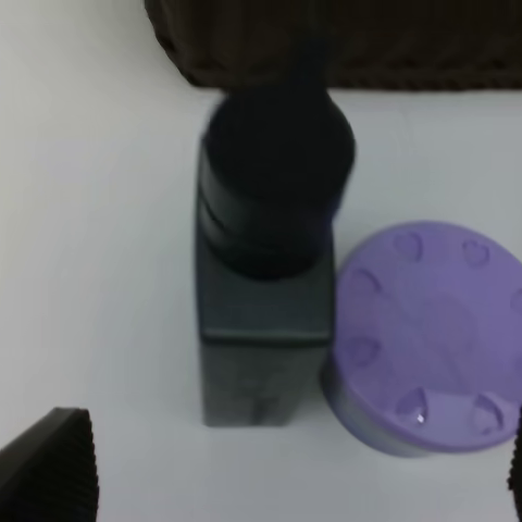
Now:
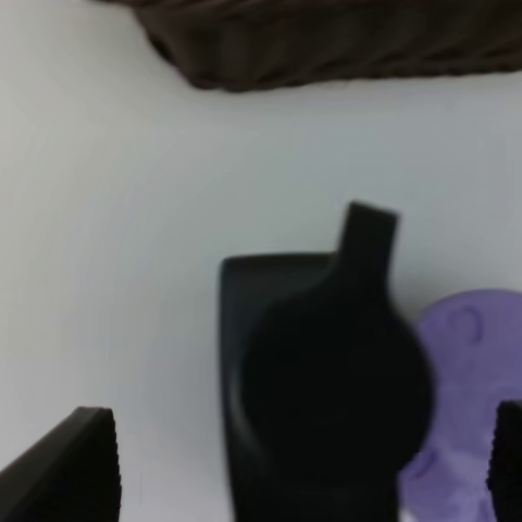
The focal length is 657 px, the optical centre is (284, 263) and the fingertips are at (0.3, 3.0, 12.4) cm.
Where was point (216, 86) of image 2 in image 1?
[208, 83]
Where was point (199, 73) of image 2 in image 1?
[195, 62]
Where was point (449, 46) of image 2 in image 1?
[404, 53]
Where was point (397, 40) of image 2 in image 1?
[358, 44]
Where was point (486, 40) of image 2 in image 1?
[436, 55]
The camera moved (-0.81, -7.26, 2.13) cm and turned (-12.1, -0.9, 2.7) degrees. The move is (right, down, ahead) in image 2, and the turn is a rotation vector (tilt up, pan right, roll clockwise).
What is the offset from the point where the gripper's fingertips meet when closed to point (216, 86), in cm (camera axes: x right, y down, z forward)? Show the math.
In image 1: (208, 83)
Lens distortion: small
Without the rotation = (208, 83) rotated by (12.1, 0.9, -2.7) degrees = (200, -73)
Parallax in y = -73 - 86 = -159 px
Pixels from centre = -73 - 263 = -336 px
Depth = (focal length * move down - pixels from centre * move ahead) / parallax = (657 * (-7.26) - (-336) * 2.13) / (-159) = (-4769.82 - (-715.68)) / (-159) = -4054.14 / (-159) = 25.5 cm
Right of the camera = (x - centre x) * depth / focal length = (216 - 284) * 25.5 / 657 = -2.6 cm
Down from the camera = (y - centre y) * depth / focal length = (86 - 263) * 25.5 / 657 = -6.9 cm
Offset = (right, down, depth) - fingertips = (-2.6, -6.9, 25.5) - (0.3, 3.0, 12.4) = (-2.9, -9.9, 13.1) cm
Between the fingers? no
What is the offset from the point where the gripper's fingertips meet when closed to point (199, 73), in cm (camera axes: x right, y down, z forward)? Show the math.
In image 1: (195, 62)
Lens distortion: small
Without the rotation = (195, 62) rotated by (12.1, 0.9, -2.7) degrees = (184, -97)
Parallax in y = -97 - 73 = -170 px
Pixels from centre = -97 - 263 = -360 px
Depth = (focal length * move down - pixels from centre * move ahead) / parallax = (657 * (-7.26) - (-360) * 2.13) / (-170) = (-4769.82 - (-766.8)) / (-170) = -4003.02 / (-170) = 23.5 cm
Right of the camera = (x - centre x) * depth / focal length = (199 - 284) * 23.5 / 657 = -3.0 cm
Down from the camera = (y - centre y) * depth / focal length = (73 - 263) * 23.5 / 657 = -6.8 cm
Offset = (right, down, depth) - fingertips = (-3.0, -6.8, 23.5) - (0.3, 3.0, 12.4) = (-3.3, -9.8, 11.1) cm
Between the fingers? no
